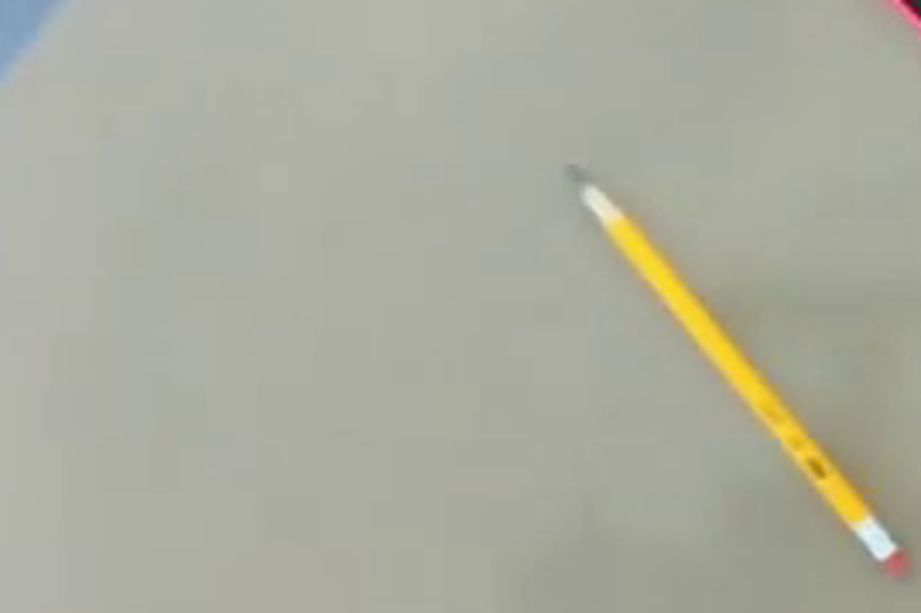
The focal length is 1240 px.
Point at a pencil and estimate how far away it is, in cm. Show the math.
Pixel: (734, 374)
Edge pixels: (571, 168), (902, 570)
Span in the image = √((902 - 571)² + (570 - 168)²) = 521 px
Actual span ≈ 16.0 cm
Distance from the camera = focal length · actual span / span in the image = 1240 · 16.0 / 521 = 38.1 cm
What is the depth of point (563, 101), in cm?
38.9
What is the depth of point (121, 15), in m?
0.439
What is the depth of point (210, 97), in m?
0.426
